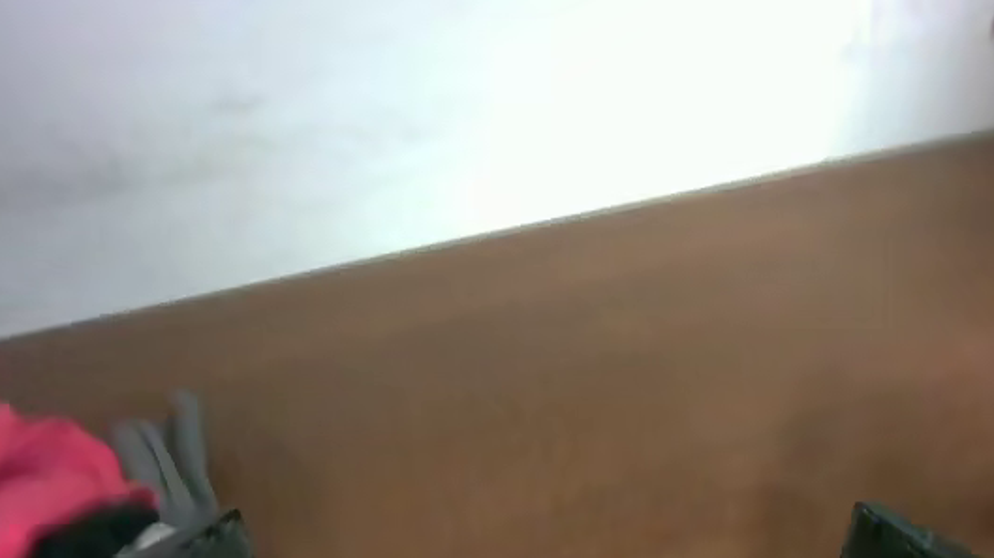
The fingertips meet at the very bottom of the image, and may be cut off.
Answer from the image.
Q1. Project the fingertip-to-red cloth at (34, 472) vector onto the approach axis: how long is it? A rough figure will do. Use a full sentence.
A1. Along the tool axis, the red cloth at (34, 472) sits beyond the tool tip by 0.13 m.

